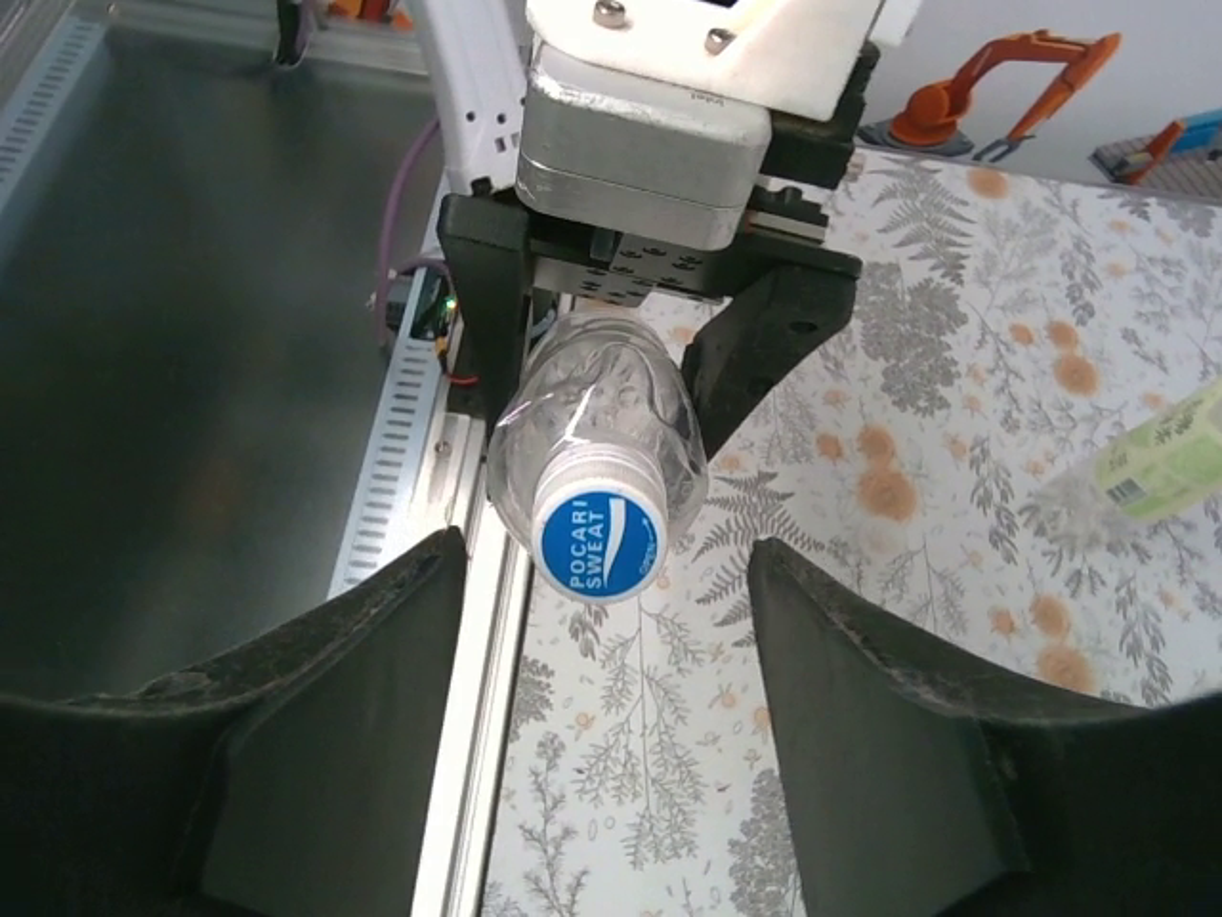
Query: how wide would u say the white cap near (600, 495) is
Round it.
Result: 0.03 metres
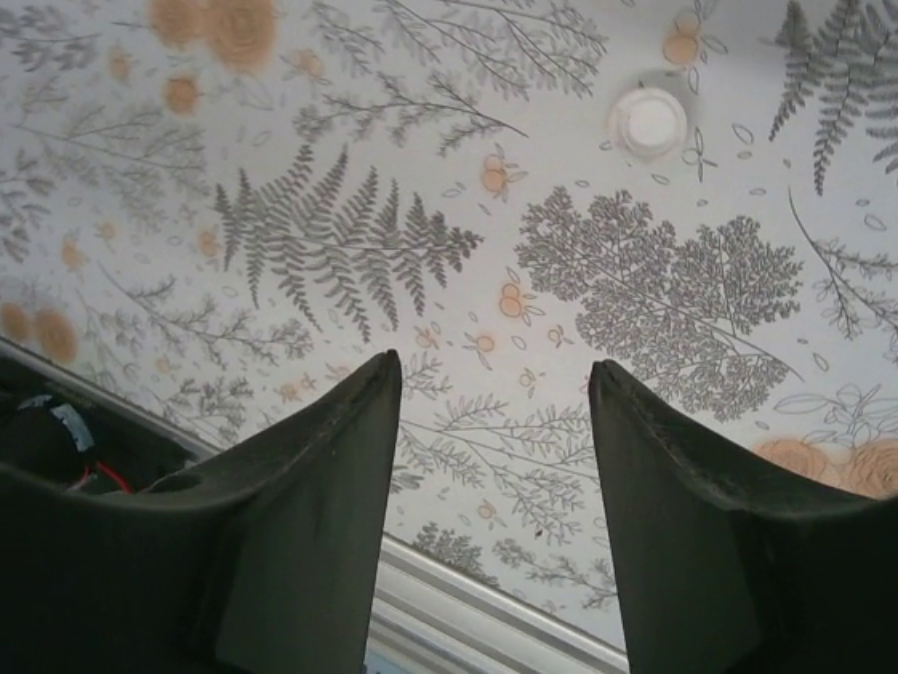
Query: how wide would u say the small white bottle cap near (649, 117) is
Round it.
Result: 0.03 metres
